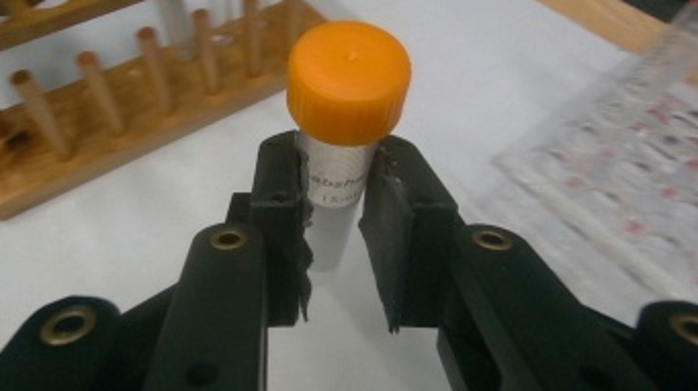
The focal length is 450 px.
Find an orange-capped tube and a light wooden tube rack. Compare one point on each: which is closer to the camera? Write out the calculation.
Orange-capped tube: pixel (349, 68), depth ≈ 6.1 cm
Light wooden tube rack: pixel (48, 142), depth ≈ 23.3 cm
Comparison: 6.1 < 23.3
Closer: orange-capped tube
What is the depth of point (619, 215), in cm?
16.6
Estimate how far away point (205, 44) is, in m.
0.244
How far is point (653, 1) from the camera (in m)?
1.424
